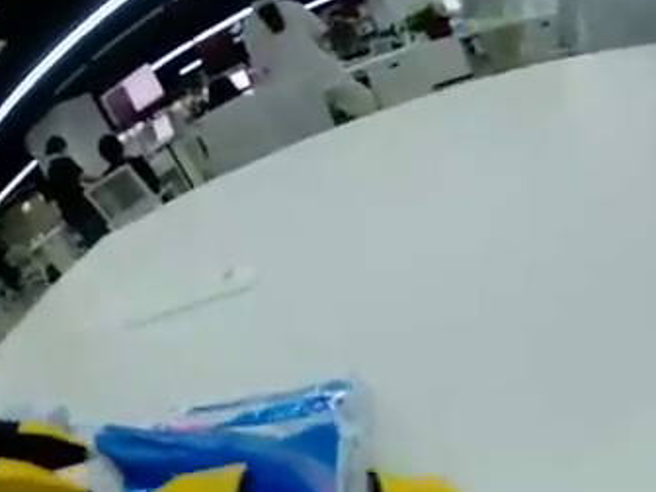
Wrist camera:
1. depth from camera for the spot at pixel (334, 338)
~247 millimetres.
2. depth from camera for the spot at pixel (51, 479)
~123 millimetres.
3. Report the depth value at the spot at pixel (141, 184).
~2632 millimetres.
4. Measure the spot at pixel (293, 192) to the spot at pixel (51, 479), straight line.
~487 millimetres.
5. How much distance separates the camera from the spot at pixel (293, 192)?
~574 millimetres.
